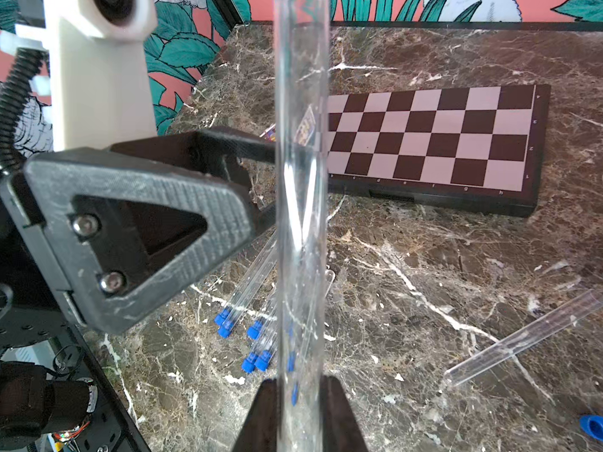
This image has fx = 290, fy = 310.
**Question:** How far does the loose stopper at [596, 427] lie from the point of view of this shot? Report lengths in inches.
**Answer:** about 9.0 inches

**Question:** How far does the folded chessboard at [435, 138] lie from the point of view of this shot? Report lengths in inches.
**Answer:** about 13.9 inches

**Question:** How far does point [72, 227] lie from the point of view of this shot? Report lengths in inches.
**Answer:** about 3.8 inches

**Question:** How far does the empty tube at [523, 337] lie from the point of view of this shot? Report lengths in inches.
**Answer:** about 10.8 inches

